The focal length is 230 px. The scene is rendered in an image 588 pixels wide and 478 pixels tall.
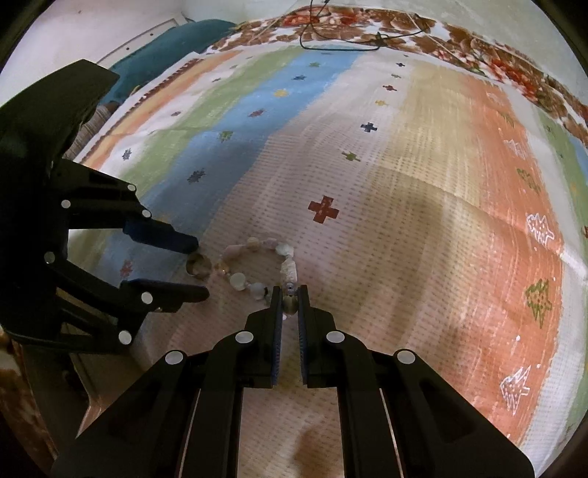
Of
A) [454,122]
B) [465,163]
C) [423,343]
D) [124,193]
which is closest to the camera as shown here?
[423,343]

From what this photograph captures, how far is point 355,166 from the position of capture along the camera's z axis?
16.8 cm

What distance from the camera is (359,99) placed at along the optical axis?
8.88 inches

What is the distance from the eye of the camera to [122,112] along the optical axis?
0.45 meters

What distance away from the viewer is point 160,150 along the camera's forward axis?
25.4 centimetres

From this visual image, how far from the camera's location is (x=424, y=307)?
112mm

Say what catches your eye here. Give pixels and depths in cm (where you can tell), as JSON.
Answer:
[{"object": "teal cushion", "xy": [165, 48]}, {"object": "thin black cable", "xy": [342, 46]}, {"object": "wide woven cloth", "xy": [423, 206], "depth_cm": 14.0}]

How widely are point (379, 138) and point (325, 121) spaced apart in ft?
0.20

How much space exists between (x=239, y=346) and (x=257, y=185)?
13.5 centimetres

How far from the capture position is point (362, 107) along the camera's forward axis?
21.4 cm

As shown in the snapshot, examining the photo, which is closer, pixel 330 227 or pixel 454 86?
pixel 330 227

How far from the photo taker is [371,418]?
43mm

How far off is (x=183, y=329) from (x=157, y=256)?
72 millimetres

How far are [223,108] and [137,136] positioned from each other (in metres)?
0.18

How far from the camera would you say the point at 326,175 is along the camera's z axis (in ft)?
0.55

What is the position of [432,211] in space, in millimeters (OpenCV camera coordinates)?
(98, -20, 137)

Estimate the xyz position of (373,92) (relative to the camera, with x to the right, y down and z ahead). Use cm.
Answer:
(10.3, -19.0, 23.1)

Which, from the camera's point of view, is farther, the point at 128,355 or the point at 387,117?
the point at 387,117
